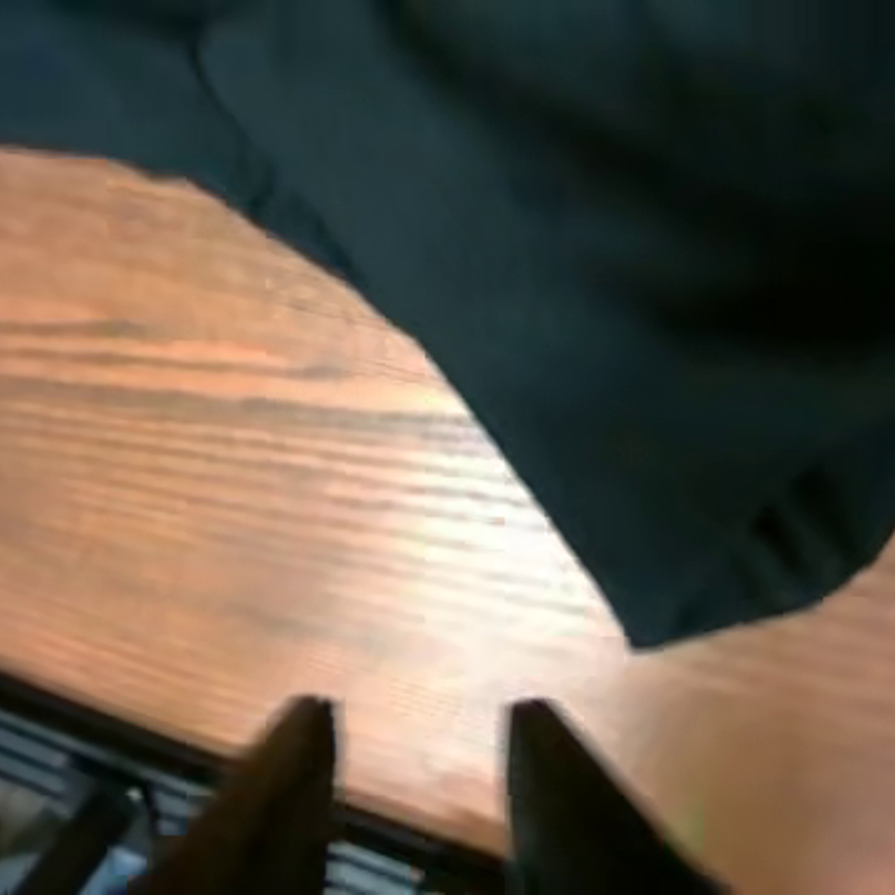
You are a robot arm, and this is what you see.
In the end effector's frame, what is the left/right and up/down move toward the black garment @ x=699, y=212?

6.8 cm to the right / 4.1 cm up

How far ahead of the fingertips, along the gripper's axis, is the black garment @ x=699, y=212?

approximately 12.9 cm

